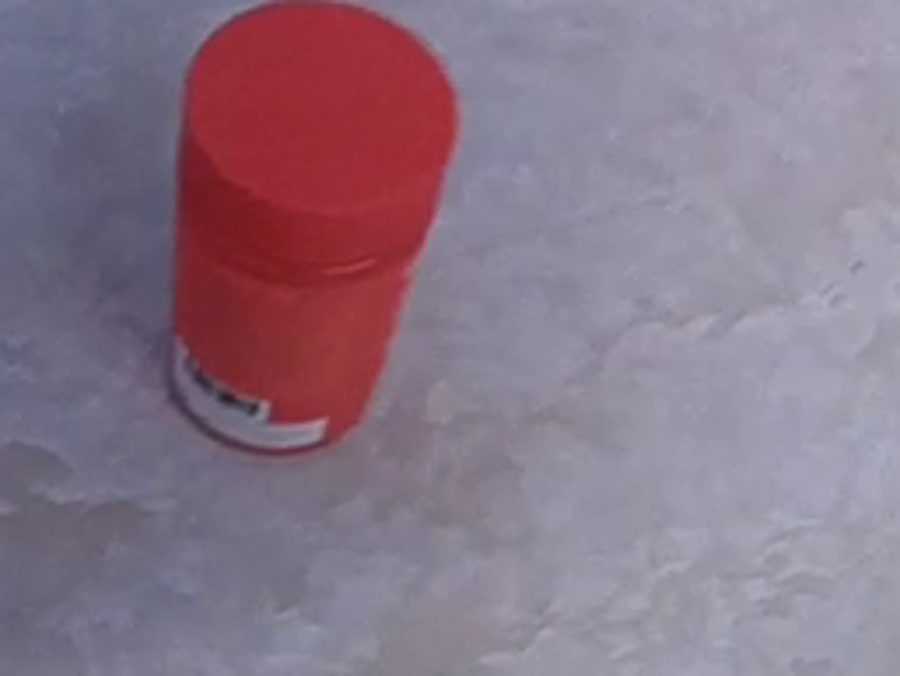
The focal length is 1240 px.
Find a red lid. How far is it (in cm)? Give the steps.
Position in the image: (320, 106)
Edge pixels: (186, 117), (450, 150)
Apparent span = sqrt((450 - 186)**2 + (150 - 117)**2) = 266 px
Real span ~ 4.8 cm
Depth = focal length * real span / apparent span = 1240 * 4.8 / 266 = 22.4 cm
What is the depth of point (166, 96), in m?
0.361
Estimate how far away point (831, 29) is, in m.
0.418
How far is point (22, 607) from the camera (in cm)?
26.9
